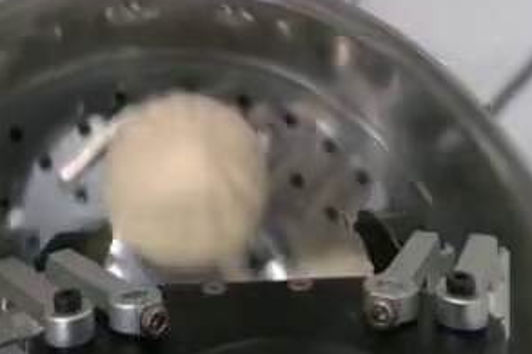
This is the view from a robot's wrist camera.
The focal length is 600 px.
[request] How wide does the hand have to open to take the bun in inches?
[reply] 2.8
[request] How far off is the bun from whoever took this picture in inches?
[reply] 9.4
